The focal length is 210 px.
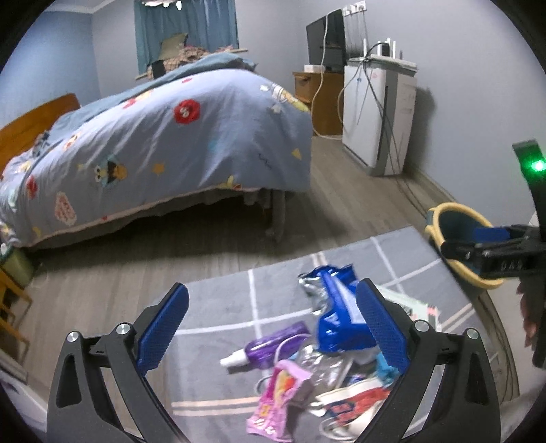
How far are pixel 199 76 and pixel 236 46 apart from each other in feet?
8.290

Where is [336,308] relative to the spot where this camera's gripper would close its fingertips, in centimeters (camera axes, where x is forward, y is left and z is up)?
(9.2, -7.3, -6.2)

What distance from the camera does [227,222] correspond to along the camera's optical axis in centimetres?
81.5

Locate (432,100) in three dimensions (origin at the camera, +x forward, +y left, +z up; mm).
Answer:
(667, -772, 608)

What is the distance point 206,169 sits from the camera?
1.838 feet

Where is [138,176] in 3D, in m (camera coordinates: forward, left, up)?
(0.545, 0.424, 0.153)

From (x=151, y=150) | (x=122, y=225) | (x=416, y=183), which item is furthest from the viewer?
(x=416, y=183)

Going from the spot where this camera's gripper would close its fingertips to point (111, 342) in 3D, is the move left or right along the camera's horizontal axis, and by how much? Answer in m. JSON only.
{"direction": "left", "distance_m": 0.060}

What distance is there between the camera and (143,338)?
6.1cm

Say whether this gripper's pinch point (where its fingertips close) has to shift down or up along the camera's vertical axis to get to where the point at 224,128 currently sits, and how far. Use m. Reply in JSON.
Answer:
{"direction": "up", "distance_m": 0.295}

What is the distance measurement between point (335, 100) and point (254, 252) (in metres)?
1.269

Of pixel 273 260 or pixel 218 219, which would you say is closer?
pixel 273 260

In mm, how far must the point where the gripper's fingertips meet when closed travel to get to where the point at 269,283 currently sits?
224

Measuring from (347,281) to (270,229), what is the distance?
456 millimetres

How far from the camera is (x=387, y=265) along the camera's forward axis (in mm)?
346

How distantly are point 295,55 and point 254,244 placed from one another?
116.54 inches

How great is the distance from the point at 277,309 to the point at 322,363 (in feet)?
0.381

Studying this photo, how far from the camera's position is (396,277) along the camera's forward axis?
12.78 inches

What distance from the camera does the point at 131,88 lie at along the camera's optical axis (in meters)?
2.090

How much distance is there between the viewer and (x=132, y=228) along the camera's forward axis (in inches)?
32.57

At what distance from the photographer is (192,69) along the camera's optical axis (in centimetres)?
54.7

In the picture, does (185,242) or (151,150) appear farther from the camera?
(185,242)

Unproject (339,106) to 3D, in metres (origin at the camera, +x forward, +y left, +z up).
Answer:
(1.254, -0.456, 0.829)

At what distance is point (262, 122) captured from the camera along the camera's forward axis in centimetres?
51.3

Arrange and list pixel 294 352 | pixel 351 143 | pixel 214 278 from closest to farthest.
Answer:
pixel 294 352 < pixel 214 278 < pixel 351 143

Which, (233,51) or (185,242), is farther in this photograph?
(233,51)

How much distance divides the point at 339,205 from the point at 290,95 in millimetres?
492
